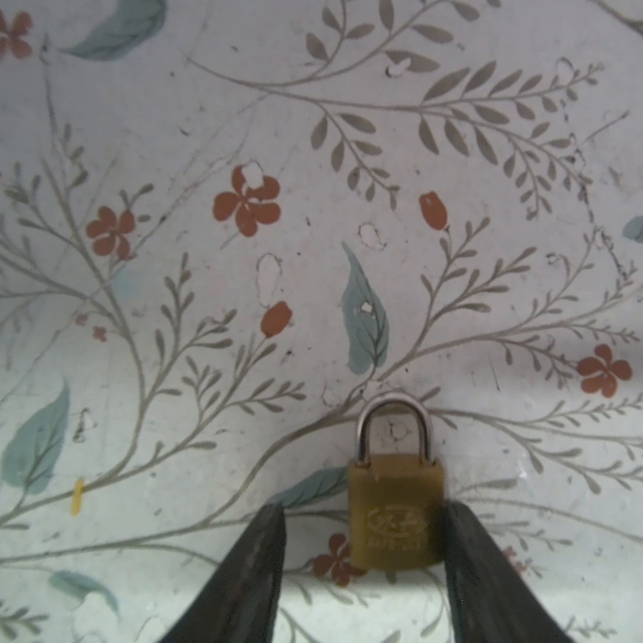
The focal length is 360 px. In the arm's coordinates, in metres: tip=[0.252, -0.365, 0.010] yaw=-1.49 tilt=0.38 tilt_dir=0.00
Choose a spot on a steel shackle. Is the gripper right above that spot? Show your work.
Steel shackle: pixel (389, 398)
Where the gripper would land: (360, 526)
Gap right in the picture: about 0.008 m
Gap up in the picture: about 0.029 m
Picture right, in the arm's axes = (cos(yaw), sin(yaw)) = (cos(-1.49), sin(-1.49)) = (0.081, -0.997)
Picture up, in the arm's axes = (-sin(yaw), cos(yaw)) = (0.997, 0.081)
Move = gap right * picture right + gap up * picture up = 0.008 * (0.081, -0.997) + 0.029 * (0.997, 0.081) = (0.030, -0.006) m
Target = tip + move = (0.252, -0.365) + (0.030, -0.006) = (0.282, -0.371) m
Distance to move = sqrt(0.030^2 + (-0.006)^2) = 0.031 m
Lined up (within 0.02 m)? 0.031 >= 0.02, so no
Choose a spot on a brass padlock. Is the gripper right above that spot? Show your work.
Brass padlock: pixel (396, 483)
Where the gripper would land: (360, 526)
Gap right in the picture: about 0.009 m
Gap up in the picture: about 0.012 m
Picture right, in the arm's axes = (cos(yaw), sin(yaw)) = (cos(-1.49), sin(-1.49)) = (0.081, -0.997)
Picture up, in the arm's axes = (-sin(yaw), cos(yaw)) = (0.997, 0.081)
Move = gap right * picture right + gap up * picture up = 0.009 * (0.081, -0.997) + 0.012 * (0.997, 0.081) = (0.013, -0.008) m
Target = tip + move = (0.252, -0.365) + (0.013, -0.008) = (0.265, -0.373) m
Distance to move = sqrt(0.013^2 + (-0.008)^2) = 0.015 m
Lined up (within 0.02 m)? 0.015 < 0.02, so yes
